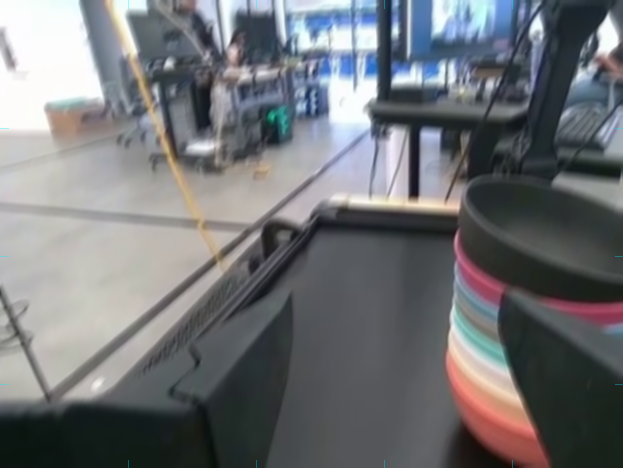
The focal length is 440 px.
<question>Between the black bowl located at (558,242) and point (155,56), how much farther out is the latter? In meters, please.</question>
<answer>3.95</answer>
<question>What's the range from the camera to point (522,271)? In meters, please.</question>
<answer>0.25</answer>
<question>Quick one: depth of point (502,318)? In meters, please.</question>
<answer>0.10</answer>
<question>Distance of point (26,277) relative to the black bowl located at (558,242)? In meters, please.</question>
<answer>3.07</answer>
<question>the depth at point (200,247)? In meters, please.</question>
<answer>2.97</answer>
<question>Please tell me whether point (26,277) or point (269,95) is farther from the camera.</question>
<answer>point (269,95)</answer>
